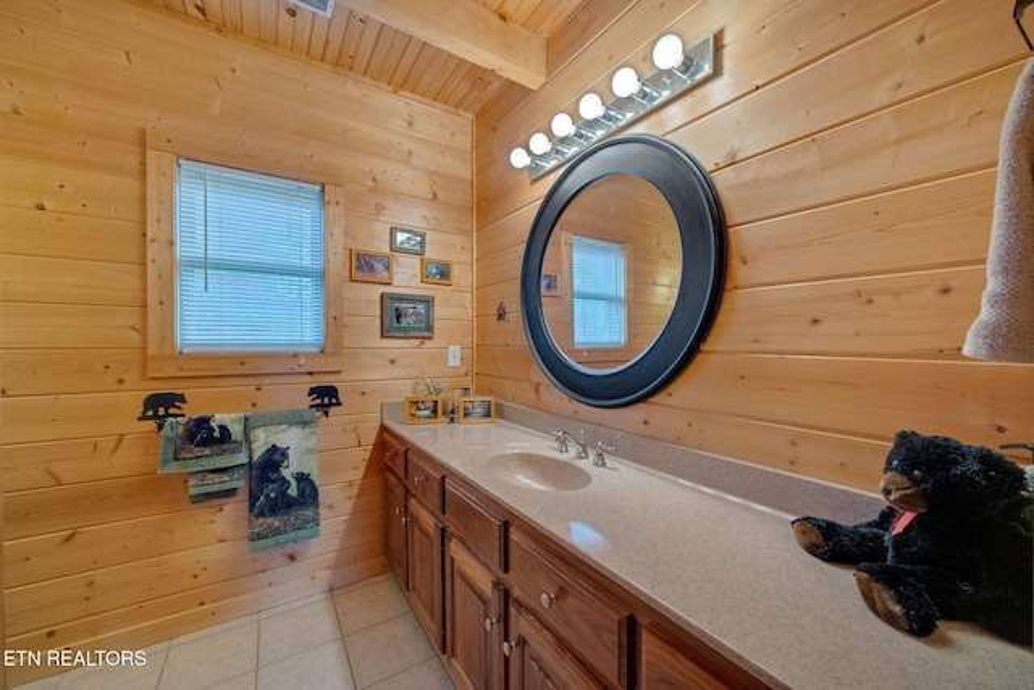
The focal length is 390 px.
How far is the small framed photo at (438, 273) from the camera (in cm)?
226.7
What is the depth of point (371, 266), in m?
2.081
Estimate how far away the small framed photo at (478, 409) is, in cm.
212.5
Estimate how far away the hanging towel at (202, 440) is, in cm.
166.7
